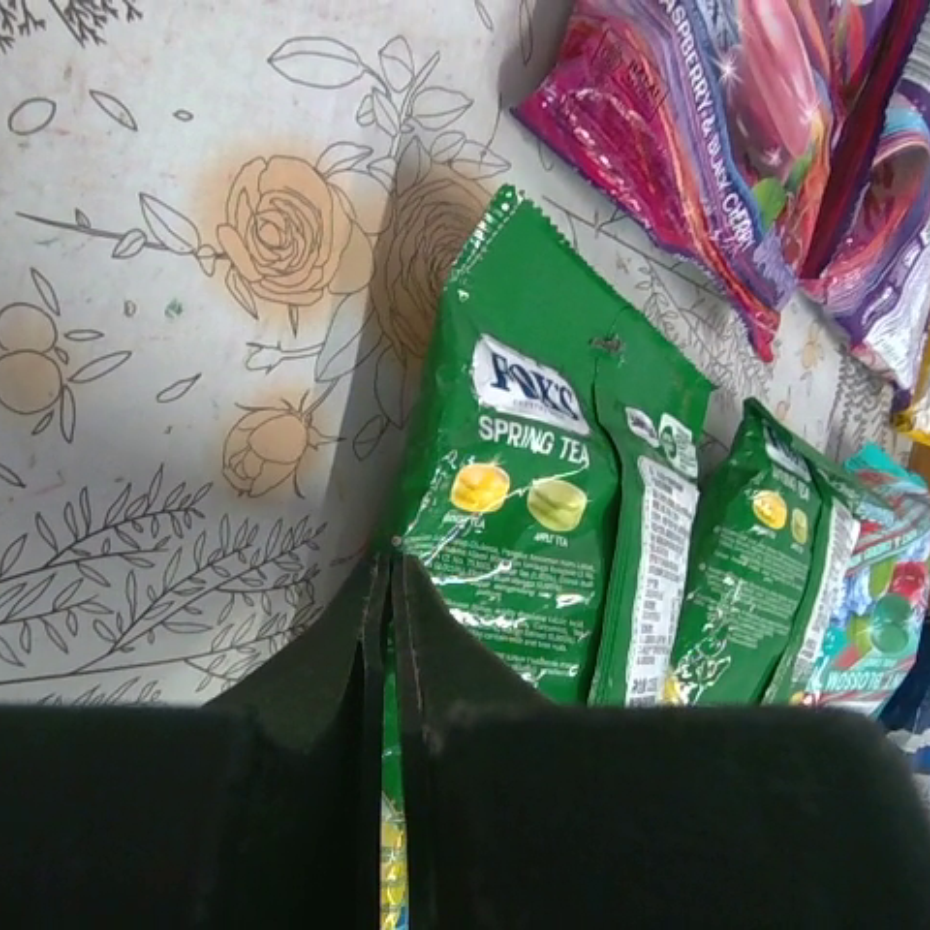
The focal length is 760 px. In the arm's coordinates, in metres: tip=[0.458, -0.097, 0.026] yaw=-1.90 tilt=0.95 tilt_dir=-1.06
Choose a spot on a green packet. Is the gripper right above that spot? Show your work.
Green packet: at (777, 524)
Where the gripper would land: (342, 552)
Gap right in the image ≈ 0.161 m
Gap up in the image ≈ -0.020 m (measured parallel to the ground, though from here the point appears above the landing spot)
Image right, in the arm's axes = (cos(yaw), sin(yaw)) = (cos(-1.90), sin(-1.90)) = (-0.323, -0.946)
Image up, in the arm's axes = (-sin(yaw), cos(yaw)) = (0.946, -0.323)
Move = gap right × image right + gap up × image up = 0.161 × (-0.323, -0.946) + (-0.020) × (0.946, -0.323) = (-0.071, -0.146) m
Goal = tip + move = (0.458, -0.097) + (-0.071, -0.146) = (0.387, -0.243) m
Distance to move = √((-0.071)² + (-0.146)²) = 0.162 m
Lined up (within 0.02 m)? 0.162 ≥ 0.02, so no
